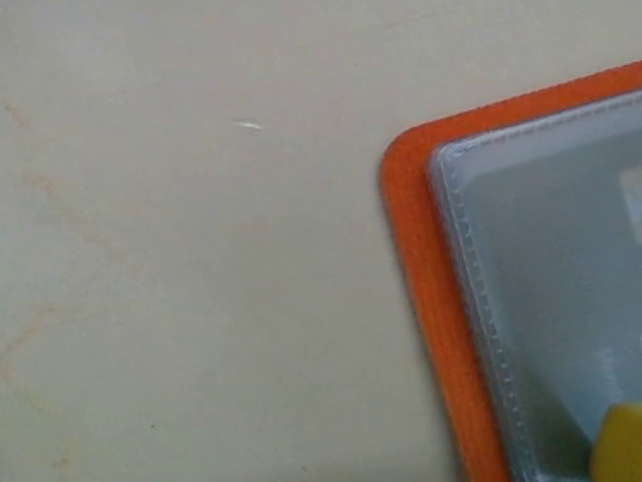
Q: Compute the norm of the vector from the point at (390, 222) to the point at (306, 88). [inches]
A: 1.0 inches
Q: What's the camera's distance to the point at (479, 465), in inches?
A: 4.2 inches
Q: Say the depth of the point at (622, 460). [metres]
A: 0.094 metres
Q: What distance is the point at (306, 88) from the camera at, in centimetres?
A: 10.3 centimetres
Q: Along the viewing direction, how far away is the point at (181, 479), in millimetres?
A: 104 millimetres
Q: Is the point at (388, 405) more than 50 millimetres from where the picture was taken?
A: Yes
